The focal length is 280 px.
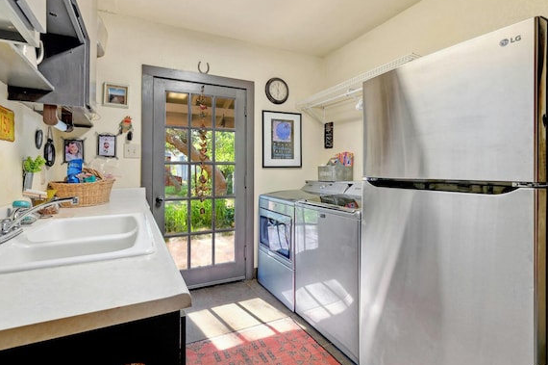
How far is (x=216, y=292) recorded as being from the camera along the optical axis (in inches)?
103

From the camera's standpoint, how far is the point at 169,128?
2.50 m

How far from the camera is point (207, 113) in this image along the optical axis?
8.69ft

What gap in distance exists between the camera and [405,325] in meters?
1.31

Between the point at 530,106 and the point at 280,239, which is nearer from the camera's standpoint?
the point at 530,106

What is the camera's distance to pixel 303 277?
213 cm

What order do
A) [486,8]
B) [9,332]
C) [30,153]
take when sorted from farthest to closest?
1. [486,8]
2. [30,153]
3. [9,332]

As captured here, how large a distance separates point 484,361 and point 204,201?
2.22 m

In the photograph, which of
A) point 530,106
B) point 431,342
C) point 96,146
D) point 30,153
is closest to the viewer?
point 530,106

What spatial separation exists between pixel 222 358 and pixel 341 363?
0.71 metres

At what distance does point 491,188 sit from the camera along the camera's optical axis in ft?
3.44

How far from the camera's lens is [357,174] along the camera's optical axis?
2.67 metres

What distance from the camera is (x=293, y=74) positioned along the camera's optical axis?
307 centimetres

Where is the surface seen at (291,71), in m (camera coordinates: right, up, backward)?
(0.19, 1.22, -3.05)

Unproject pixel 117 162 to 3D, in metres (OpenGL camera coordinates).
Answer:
(-1.31, 0.17, -2.30)

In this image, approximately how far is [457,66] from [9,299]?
4.98ft

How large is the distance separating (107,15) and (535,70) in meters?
2.79

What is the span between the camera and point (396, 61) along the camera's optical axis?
6.31 ft

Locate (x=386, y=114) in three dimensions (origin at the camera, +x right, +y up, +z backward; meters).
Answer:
(0.55, 0.34, -1.39)

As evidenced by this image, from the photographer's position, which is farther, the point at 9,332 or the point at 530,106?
the point at 530,106

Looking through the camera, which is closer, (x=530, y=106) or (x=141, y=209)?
(x=530, y=106)

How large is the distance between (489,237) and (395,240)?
1.25 feet

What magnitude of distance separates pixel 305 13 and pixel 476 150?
183 centimetres
